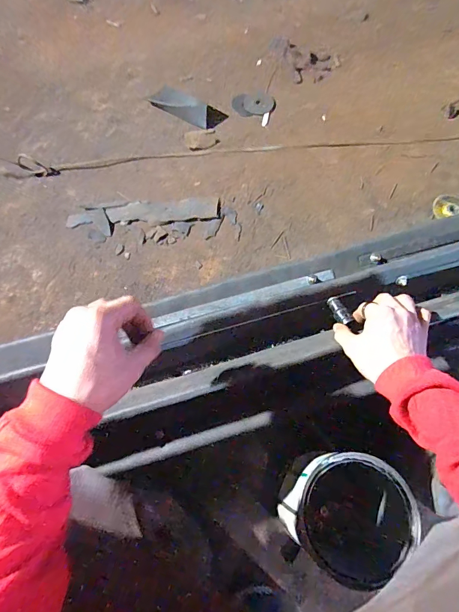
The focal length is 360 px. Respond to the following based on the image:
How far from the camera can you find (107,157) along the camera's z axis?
1.001 metres

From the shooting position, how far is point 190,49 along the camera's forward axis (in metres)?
1.147

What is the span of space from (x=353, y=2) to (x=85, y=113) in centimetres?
93.8

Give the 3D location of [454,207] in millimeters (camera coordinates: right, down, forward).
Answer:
(548, -241, 883)

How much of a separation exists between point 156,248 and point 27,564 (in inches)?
27.67

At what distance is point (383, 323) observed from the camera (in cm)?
39.6

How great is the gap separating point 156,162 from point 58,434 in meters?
0.872

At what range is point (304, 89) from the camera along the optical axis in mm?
1049

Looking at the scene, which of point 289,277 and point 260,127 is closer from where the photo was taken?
point 289,277

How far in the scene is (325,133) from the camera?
3.287ft

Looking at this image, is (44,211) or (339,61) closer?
(44,211)

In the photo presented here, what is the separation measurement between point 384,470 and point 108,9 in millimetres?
1560

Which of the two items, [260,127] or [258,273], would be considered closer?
[258,273]

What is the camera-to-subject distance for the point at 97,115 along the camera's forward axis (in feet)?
3.458

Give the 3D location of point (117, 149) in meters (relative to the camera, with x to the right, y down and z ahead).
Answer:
(-0.311, -0.433, 1.008)

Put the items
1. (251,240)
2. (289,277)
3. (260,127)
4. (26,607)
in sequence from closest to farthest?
(26,607) < (289,277) < (251,240) < (260,127)

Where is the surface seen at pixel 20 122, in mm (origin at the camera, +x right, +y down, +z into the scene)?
(-609, -532, 1054)

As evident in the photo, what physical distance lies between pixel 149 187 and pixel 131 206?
0.074m

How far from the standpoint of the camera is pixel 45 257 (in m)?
0.873

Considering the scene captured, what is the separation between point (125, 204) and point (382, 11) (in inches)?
42.35

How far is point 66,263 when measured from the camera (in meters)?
0.864

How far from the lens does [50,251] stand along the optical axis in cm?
88.4

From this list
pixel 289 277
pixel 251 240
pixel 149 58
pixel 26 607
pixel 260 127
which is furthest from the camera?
pixel 149 58
